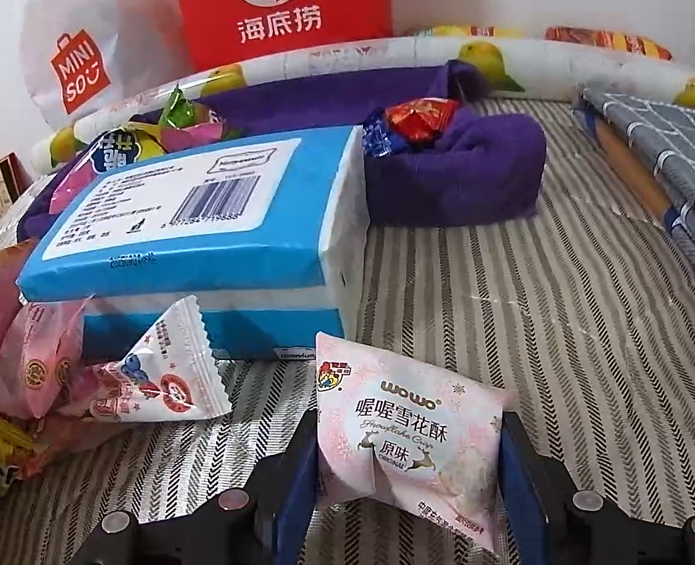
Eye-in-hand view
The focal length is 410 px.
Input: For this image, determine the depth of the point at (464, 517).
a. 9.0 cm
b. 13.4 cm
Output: a. 9.0 cm
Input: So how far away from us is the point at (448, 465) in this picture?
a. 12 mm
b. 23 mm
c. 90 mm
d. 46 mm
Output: c. 90 mm
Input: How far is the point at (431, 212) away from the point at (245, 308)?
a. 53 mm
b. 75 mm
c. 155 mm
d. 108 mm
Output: d. 108 mm
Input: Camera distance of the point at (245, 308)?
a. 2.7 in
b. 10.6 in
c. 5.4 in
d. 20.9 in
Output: c. 5.4 in
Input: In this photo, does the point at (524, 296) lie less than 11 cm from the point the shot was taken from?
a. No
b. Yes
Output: a. No
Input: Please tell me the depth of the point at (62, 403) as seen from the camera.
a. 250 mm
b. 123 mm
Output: b. 123 mm
